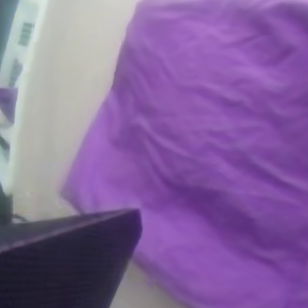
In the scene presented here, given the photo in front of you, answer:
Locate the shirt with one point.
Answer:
(244, 138)

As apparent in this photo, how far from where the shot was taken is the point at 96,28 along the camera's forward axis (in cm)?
45.8

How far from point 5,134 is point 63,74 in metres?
0.577

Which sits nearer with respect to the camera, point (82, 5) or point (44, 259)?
point (44, 259)

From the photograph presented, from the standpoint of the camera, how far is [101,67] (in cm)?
43.0

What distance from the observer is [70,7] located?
556 mm

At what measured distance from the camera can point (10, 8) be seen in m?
1.351

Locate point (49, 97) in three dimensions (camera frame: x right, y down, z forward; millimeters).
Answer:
(-202, -101, 583)

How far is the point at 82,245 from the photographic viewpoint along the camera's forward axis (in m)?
0.078

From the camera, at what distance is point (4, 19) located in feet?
4.431

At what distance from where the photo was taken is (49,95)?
1.914 feet

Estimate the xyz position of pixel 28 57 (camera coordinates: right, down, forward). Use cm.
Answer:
(-31.1, -21.7, 70.9)

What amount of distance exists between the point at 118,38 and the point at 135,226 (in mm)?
346

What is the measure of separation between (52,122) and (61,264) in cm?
52.3

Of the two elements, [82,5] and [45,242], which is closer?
[45,242]

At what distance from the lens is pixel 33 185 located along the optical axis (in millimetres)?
641
